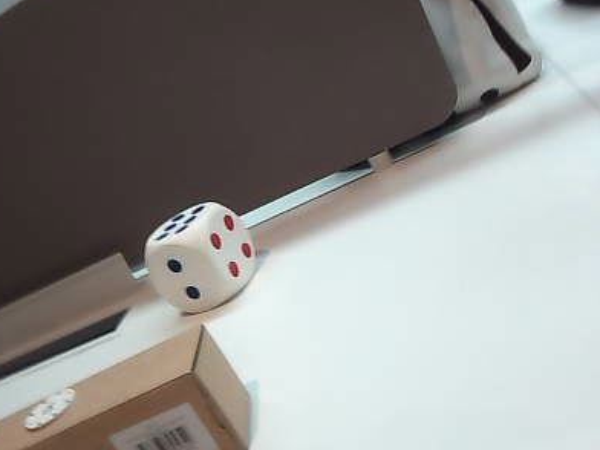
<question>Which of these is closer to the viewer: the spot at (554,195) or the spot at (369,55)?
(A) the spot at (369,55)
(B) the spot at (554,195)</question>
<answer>B</answer>
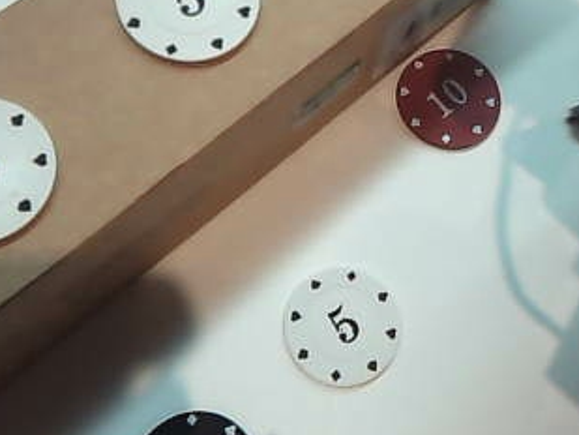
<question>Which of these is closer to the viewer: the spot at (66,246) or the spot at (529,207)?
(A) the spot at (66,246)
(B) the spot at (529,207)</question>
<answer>A</answer>
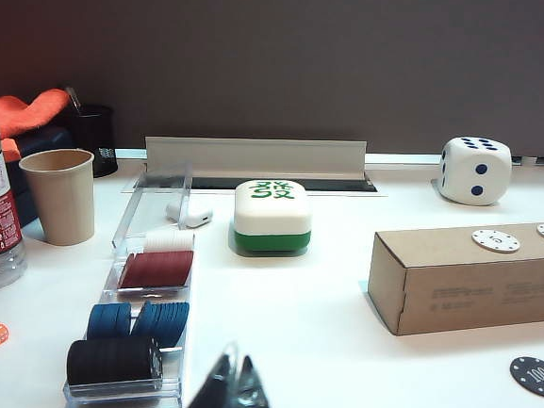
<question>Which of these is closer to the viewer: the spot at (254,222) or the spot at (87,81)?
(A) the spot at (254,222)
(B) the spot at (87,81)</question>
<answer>A</answer>
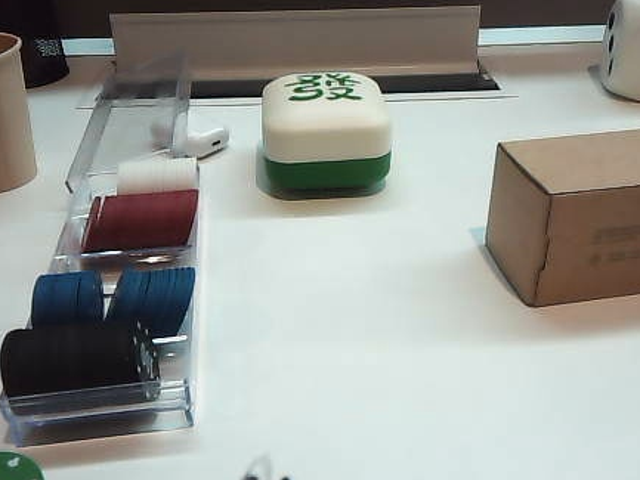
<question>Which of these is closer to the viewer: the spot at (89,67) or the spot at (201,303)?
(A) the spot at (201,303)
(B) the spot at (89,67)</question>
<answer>A</answer>
